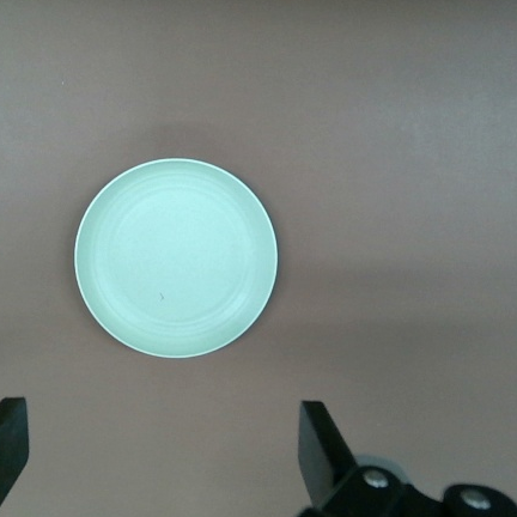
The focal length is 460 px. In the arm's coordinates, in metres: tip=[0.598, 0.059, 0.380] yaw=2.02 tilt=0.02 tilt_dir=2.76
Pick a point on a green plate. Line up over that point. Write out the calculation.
Green plate: pixel (177, 247)
Where the gripper would land: (181, 261)
Offset right in the image ≈ -0.004 m
Offset up in the image ≈ 0.016 m
Image right, in the arm's axes = (cos(yaw), sin(yaw)) = (cos(2.02), sin(2.02)) = (-0.434, 0.901)
Image up, in the arm's axes = (-sin(yaw), cos(yaw)) = (-0.901, -0.434)
Move = offset right * image right + offset up * image up = -0.004 * (-0.434, 0.901) + 0.016 * (-0.901, -0.434) = (-0.013, -0.011) m
Target = tip + move = (0.598, 0.059) + (-0.013, -0.011) = (0.585, 0.048) m
Distance to move = sqrt((-0.013)^2 + (-0.011)^2) = 0.017 m
Lined up before the move (within 0.02 m)? 0.017 < 0.02, so yes
